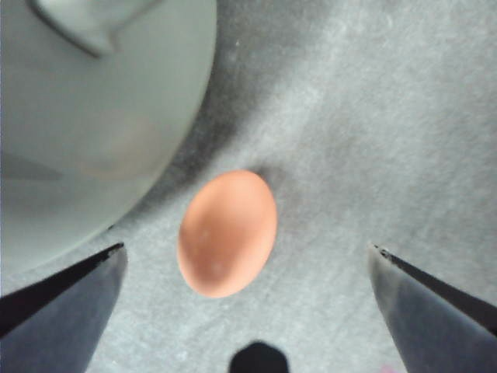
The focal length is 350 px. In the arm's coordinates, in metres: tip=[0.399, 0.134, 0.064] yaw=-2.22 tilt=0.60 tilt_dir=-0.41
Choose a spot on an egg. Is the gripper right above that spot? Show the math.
Egg: at (227, 233)
Going straight down, the gripper lands at: (260, 253)
Gap right in the picture ≈ -0.012 m
Gap up in the picture ≈ 0.008 m
Picture right, in the arm's axes = (cos(yaw), sin(yaw)) = (cos(-2.22), sin(-2.22)) = (-0.605, -0.797)
Picture up, in the arm's axes = (-sin(yaw), cos(yaw)) = (0.797, -0.605)
Move = gap right * picture right + gap up * picture up = -0.012 * (-0.605, -0.797) + 0.008 * (0.797, -0.605) = (0.014, 0.005) m
New position = tip + move = (0.399, 0.134) + (0.014, 0.005) = (0.413, 0.139) m
Length of the move = sqrt(0.014^2 + 0.005^2) = 0.015 m
Lined up (within 0.02 m)? 0.015 < 0.02, so yes
